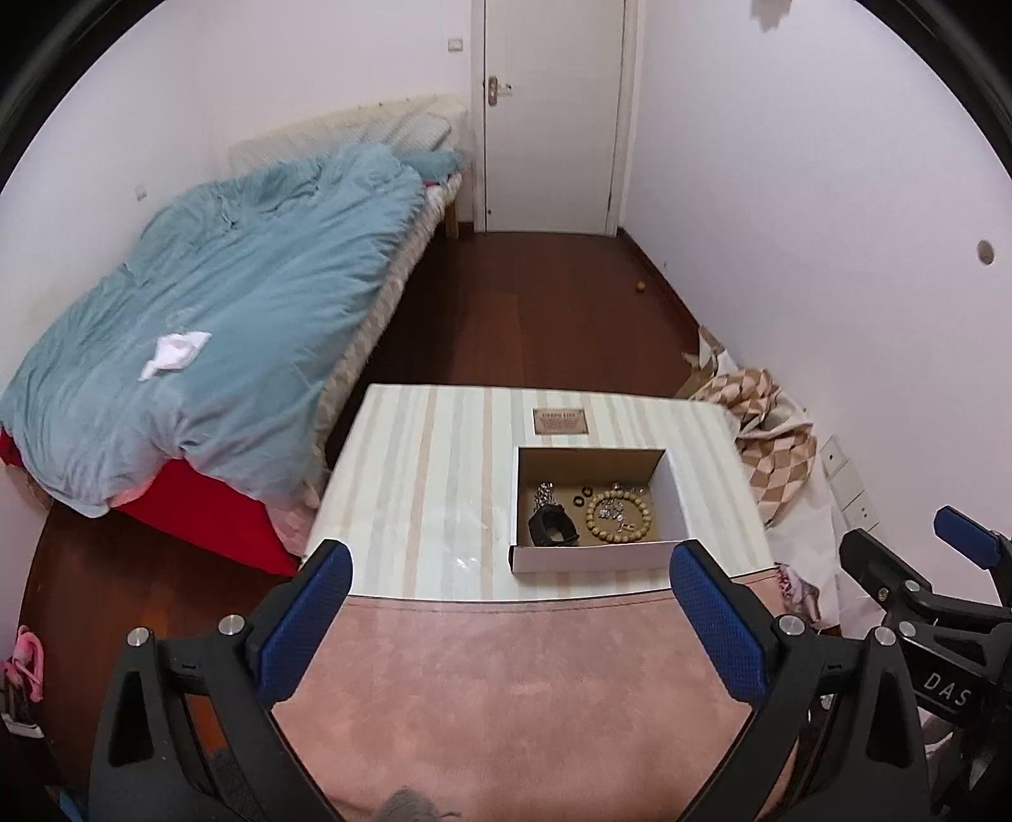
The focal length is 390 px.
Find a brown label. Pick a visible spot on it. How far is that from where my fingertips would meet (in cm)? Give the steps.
Where the fingertips would meet: pixel (508, 530), depth ≈ 13.1 cm
Brown label: pixel (549, 420), depth ≈ 54.2 cm
Ahead = object depth - fingertip depth = 54.2 - 13.1 = 41.1 cm
Right of the fingertips ≈ 5.8 cm
Down from the fingertips ≈ -4.6 cm
Distance = sqrt(ahead^2 + right^2 + down^2) = sqrt(41.1^2 + 5.8^2 + (-4.6)^2) = 41.8 cm
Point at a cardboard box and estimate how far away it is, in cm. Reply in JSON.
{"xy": [570, 469], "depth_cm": 44.3}
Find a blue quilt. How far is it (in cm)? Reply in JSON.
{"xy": [276, 258], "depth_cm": 66.9}
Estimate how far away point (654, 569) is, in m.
0.391
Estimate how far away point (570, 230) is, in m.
2.270
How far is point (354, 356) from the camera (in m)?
0.671
